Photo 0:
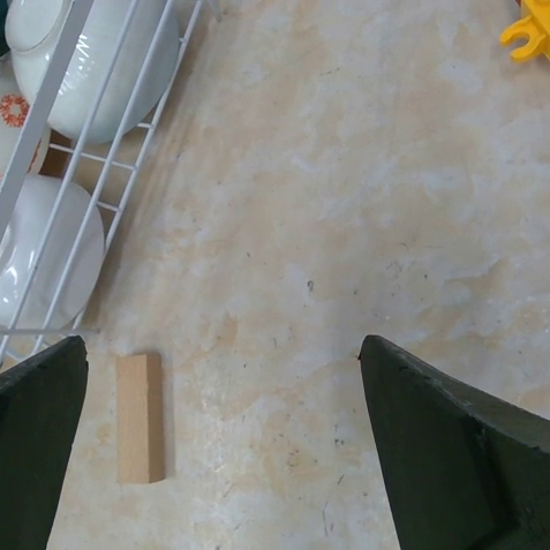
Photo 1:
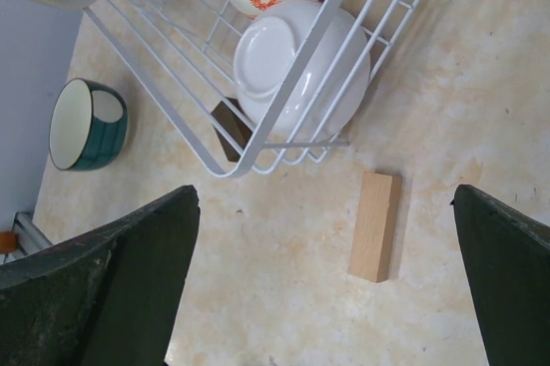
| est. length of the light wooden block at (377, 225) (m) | 0.075 |
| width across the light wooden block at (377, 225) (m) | 0.028 |
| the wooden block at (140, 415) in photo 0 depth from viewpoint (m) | 0.298 |
